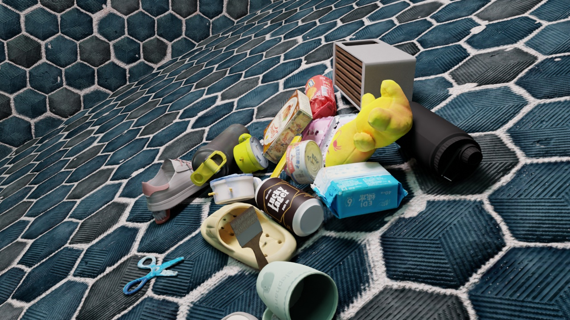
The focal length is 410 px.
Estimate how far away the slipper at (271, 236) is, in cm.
76.2
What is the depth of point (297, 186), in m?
0.834
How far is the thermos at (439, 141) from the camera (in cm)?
71.5
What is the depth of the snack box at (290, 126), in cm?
98.4
